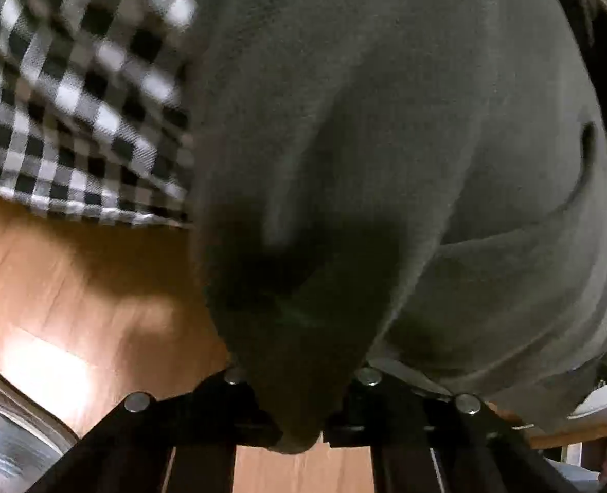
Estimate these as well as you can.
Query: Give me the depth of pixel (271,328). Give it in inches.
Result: That's 2.7 inches.
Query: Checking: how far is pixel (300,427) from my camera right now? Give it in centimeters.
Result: Approximately 7.1 centimeters.
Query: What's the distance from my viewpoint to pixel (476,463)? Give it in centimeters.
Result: Looks like 4.7 centimeters.
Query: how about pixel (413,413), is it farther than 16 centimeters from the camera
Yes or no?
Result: No
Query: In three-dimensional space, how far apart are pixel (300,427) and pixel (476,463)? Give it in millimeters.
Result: Somewhere around 43 millimeters.
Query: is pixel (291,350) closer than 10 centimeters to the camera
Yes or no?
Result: Yes
